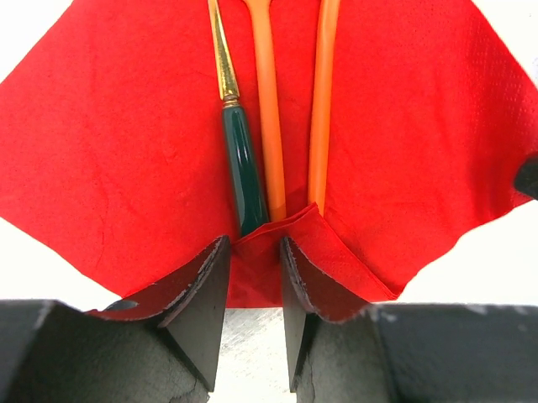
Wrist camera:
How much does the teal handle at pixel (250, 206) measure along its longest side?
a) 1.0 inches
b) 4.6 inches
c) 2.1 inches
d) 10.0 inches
c) 2.1 inches
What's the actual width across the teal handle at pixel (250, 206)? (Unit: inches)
0.5 inches
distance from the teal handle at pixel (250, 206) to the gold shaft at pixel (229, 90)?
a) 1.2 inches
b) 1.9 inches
b) 1.9 inches
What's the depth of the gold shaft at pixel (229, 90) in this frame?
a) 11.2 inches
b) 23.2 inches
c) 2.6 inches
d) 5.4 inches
d) 5.4 inches
